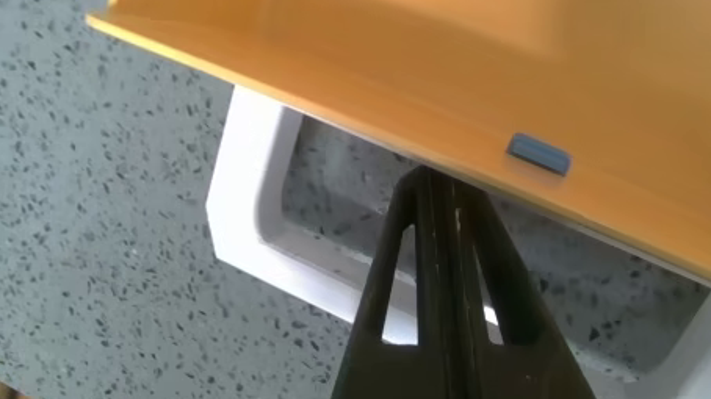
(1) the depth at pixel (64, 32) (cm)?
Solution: Pixel (64, 32) has a depth from the camera of 19.0 cm.
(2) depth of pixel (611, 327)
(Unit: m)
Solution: Looking through the camera, pixel (611, 327) is about 0.150 m away.
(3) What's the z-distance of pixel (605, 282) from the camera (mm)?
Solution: The range from the camera to pixel (605, 282) is 148 mm.
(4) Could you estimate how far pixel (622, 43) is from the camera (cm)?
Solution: Measured from the camera, pixel (622, 43) is 12.8 cm away.
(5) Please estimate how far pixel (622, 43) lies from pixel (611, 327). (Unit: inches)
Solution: The actual distance between pixel (622, 43) and pixel (611, 327) is close to 3.3 in.
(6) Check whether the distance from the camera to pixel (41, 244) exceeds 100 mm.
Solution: yes
